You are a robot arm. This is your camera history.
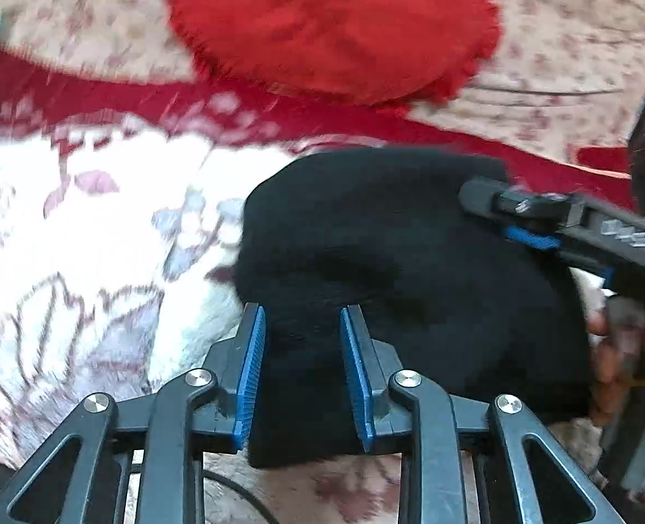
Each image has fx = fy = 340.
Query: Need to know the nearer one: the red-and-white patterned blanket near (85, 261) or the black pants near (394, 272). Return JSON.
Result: {"answer": "black pants"}
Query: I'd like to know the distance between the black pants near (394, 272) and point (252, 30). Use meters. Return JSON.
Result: {"answer_m": 0.312}
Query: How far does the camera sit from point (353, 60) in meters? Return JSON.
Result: {"answer_m": 0.331}
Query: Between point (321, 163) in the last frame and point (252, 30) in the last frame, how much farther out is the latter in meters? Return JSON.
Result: {"answer_m": 0.126}
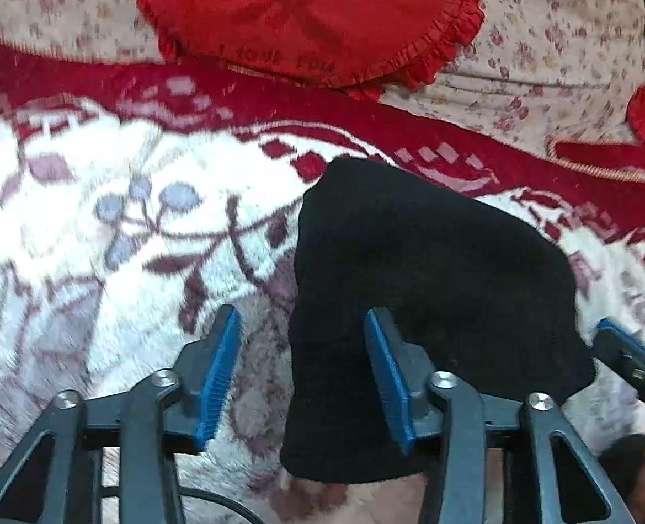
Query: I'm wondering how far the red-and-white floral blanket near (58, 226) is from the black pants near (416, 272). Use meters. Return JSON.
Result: {"answer_m": 0.222}
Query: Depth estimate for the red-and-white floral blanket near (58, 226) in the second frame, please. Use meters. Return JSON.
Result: {"answer_m": 0.176}
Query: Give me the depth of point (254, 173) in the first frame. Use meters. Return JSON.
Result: {"answer_m": 0.245}
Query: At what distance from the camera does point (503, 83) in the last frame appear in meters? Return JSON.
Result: {"answer_m": 0.425}
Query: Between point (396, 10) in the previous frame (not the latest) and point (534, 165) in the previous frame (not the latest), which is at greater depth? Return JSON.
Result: {"answer": "point (534, 165) in the previous frame (not the latest)"}
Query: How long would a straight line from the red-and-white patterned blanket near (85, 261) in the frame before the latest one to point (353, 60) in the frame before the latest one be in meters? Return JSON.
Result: {"answer_m": 0.331}
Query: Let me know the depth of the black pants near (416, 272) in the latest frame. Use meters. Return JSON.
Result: {"answer_m": 0.155}
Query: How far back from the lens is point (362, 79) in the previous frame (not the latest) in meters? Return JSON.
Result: {"answer_m": 0.351}
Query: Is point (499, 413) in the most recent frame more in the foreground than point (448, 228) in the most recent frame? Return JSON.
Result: {"answer": true}
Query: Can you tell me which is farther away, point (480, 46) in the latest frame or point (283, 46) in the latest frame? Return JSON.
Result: {"answer": "point (480, 46) in the latest frame"}
